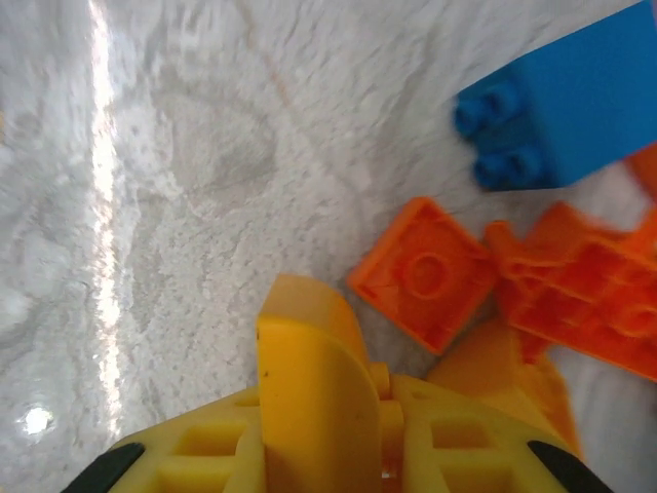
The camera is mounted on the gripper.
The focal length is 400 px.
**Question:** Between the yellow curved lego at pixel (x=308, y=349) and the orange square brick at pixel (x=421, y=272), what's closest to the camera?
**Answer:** the yellow curved lego

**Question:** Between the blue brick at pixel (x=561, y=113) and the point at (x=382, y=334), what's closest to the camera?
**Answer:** the blue brick at pixel (x=561, y=113)

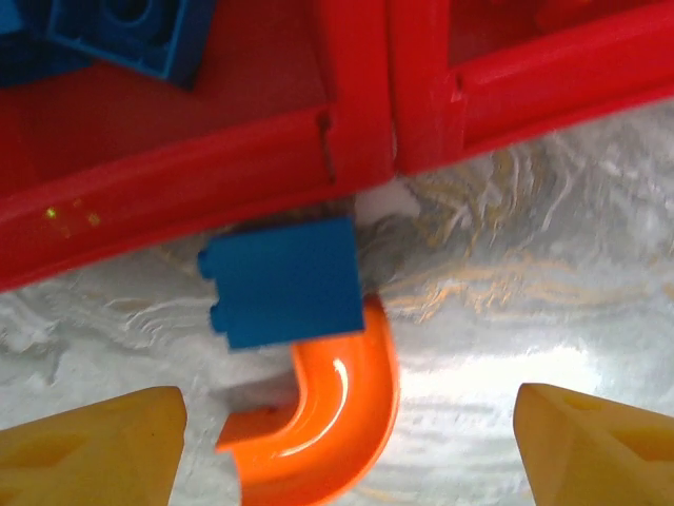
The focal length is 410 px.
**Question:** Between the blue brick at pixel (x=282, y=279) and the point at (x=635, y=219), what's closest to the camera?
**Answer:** the blue brick at pixel (x=282, y=279)

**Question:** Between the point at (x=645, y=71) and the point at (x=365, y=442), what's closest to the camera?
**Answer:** the point at (x=645, y=71)

